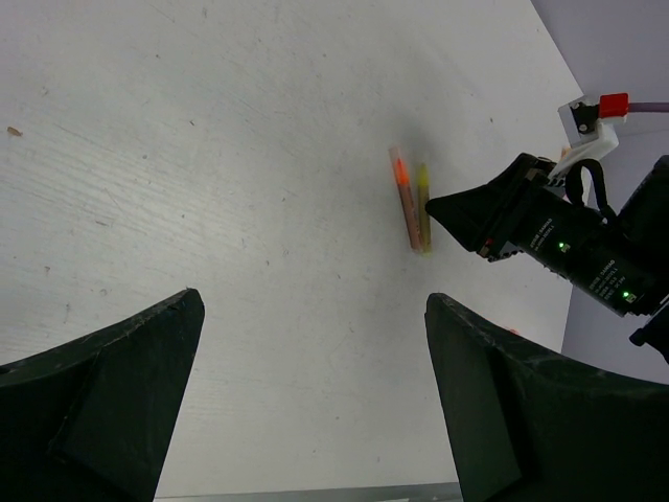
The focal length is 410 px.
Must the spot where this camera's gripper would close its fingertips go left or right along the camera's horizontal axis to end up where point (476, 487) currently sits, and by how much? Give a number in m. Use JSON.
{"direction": "right", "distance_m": 0.042}

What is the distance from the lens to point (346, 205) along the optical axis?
39.5 cm

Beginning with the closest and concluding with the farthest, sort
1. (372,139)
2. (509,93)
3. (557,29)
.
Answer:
(372,139) → (509,93) → (557,29)

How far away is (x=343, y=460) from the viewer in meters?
0.413

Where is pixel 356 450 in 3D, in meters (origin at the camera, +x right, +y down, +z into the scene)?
(0.031, 0.203, 0.425)

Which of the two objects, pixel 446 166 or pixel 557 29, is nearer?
pixel 446 166

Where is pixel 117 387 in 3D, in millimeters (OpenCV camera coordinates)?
(-48, 30, 93)

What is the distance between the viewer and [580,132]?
33.2 centimetres

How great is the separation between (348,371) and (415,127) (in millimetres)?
273

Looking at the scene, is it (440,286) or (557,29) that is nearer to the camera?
(440,286)

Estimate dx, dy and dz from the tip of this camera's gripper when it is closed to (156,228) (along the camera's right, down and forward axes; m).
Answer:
(-0.113, -0.035, 0.135)

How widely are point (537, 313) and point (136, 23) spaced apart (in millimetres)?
681

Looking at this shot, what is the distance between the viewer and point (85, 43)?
0.822 ft

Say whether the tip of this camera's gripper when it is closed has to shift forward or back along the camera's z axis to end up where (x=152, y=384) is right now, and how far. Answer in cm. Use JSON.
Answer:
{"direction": "back", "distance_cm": 3.9}

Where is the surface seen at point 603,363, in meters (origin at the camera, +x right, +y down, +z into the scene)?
(0.510, 0.200, 0.747)

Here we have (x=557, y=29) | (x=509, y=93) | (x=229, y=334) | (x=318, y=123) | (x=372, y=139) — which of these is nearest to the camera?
(x=229, y=334)

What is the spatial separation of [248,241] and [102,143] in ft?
0.401

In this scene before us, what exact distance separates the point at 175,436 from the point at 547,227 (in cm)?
34.1

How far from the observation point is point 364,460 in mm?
433

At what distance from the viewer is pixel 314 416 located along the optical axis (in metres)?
0.385

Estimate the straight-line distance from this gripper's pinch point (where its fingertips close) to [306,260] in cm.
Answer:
22.0

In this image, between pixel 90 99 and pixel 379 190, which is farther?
pixel 379 190

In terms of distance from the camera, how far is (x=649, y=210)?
0.945ft

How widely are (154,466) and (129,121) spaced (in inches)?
9.06

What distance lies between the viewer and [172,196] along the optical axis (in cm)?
29.1

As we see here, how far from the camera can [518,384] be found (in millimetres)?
76

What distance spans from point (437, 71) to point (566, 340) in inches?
23.91
